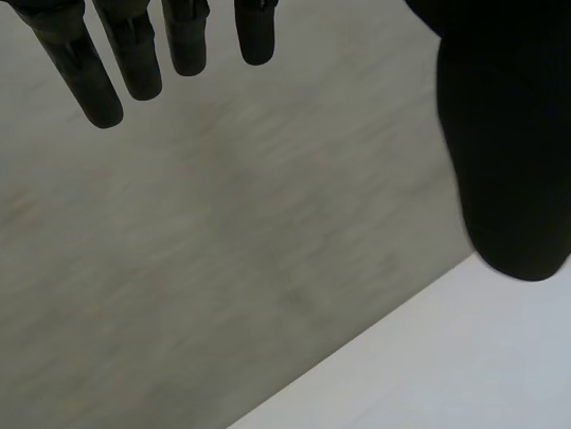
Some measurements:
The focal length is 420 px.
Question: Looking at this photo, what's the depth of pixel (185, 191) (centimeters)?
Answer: Approx. 60.6cm.

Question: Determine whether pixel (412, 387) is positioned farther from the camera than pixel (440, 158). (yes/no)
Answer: No.

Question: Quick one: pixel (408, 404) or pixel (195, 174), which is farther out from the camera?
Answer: Pixel (195, 174).

